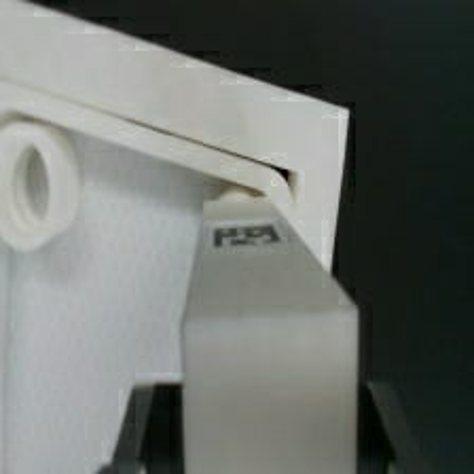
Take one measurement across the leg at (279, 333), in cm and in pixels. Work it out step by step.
Real span ≈ 3.4 cm
Opposite edges: (183, 333), (356, 333)
Apparent span = 356 - 183 = 173 px
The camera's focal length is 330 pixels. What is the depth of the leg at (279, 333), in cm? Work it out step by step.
Depth = focal length * real span / apparent span = 330 * 3.4 / 173 = 6.5 cm
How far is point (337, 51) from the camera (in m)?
0.184
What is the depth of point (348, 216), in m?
0.191
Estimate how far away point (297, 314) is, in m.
0.066
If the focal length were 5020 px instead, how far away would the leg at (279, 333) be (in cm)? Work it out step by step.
Depth = focal length * real span / apparent span = 5020 * 3.4 / 173 = 98.7 cm
